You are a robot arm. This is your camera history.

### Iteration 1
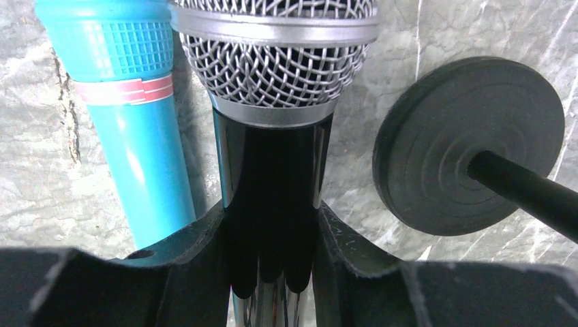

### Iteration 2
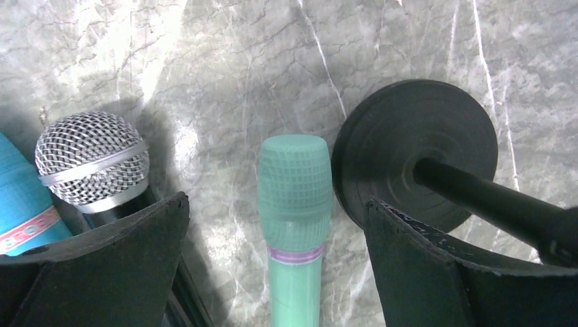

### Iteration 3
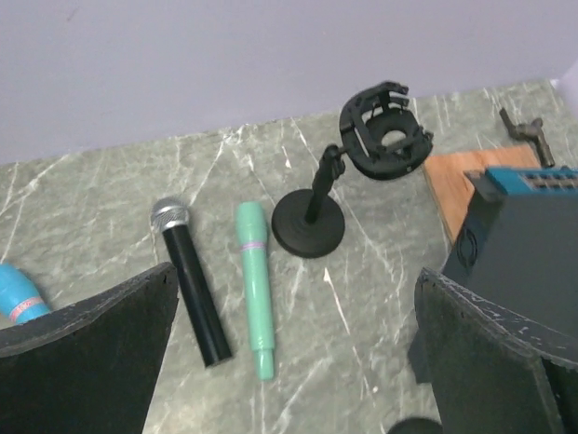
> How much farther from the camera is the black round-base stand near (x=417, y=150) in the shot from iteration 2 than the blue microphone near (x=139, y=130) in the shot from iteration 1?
5.8 centimeters
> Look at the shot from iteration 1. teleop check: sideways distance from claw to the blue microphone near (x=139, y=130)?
left: 5.5 centimeters
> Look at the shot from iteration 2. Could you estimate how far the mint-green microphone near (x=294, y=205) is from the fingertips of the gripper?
~1.3 centimeters
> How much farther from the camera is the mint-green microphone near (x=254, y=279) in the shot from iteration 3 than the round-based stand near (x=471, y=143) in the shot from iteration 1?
36.7 centimeters
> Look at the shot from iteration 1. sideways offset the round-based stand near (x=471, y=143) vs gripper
right: 10.4 centimeters
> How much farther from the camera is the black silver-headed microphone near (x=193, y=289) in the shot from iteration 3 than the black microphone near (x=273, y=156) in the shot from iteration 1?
41.8 centimeters
